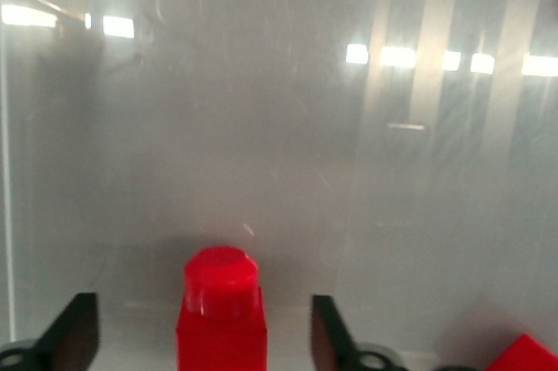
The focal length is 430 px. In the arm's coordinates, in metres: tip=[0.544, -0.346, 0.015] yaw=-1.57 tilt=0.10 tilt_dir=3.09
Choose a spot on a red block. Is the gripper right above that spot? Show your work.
Red block: pixel (222, 359)
Where the gripper would land: (203, 326)
Offset right in the picture ≈ 0.007 m
Offset up in the picture ≈ 0.001 m
Picture right, in the arm's axes = (cos(yaw), sin(yaw)) = (cos(-1.57), sin(-1.57)) = (0.001, -1.000)
Picture up, in the arm's axes = (-sin(yaw), cos(yaw)) = (1.000, 0.001)
Move = offset right × picture right + offset up × picture up = 0.007 × (0.001, -1.000) + 0.001 × (1.000, 0.001) = (0.001, -0.007) m
Target = tip + move = (0.544, -0.346) + (0.001, -0.007) = (0.545, -0.353) m
Distance to move = √(0.001² + (-0.007)²) = 0.007 m
Lined up (within 0.02 m)? 0.007 < 0.02, so yes
